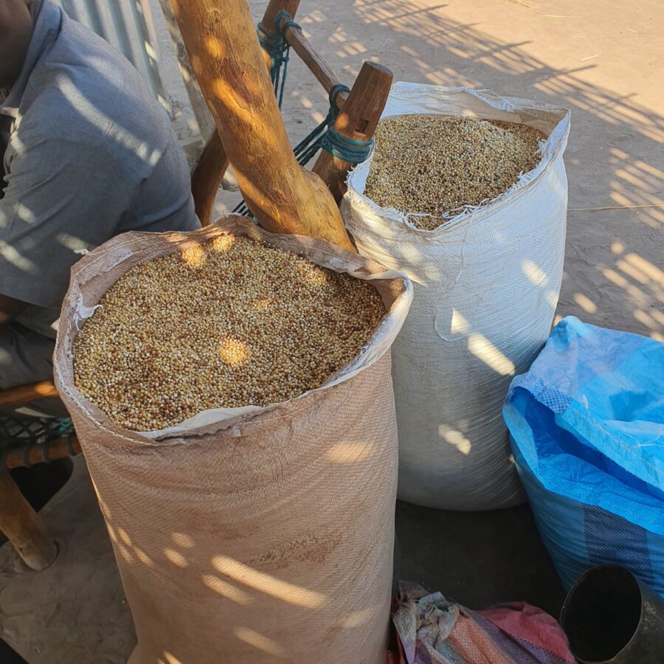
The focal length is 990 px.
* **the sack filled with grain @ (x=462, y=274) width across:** 1.2 feet
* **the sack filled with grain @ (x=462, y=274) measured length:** 2.6 feet
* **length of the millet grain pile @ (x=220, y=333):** 1.6 feet
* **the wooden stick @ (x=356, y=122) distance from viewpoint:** 5.4 feet
